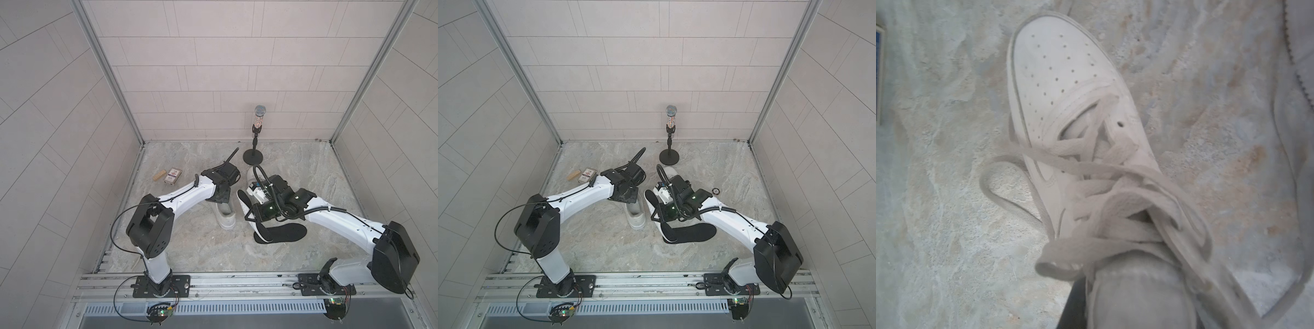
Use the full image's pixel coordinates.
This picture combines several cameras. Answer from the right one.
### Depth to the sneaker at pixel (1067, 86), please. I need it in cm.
11.9cm

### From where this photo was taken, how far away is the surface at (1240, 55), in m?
0.144m

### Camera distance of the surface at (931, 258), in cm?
19.6cm

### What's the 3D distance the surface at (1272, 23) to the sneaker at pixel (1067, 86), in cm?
15.8cm

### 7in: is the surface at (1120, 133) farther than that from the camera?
no

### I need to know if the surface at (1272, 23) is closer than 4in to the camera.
no

